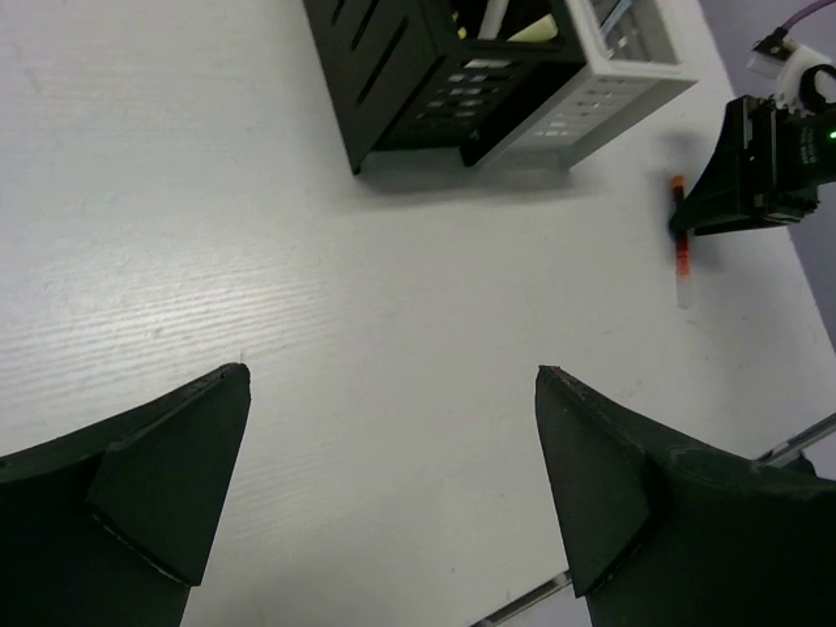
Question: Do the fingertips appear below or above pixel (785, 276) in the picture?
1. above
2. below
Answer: 2

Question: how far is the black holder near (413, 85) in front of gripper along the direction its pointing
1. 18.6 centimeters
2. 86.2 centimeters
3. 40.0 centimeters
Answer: 1

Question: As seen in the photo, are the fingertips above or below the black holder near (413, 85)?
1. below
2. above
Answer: 1

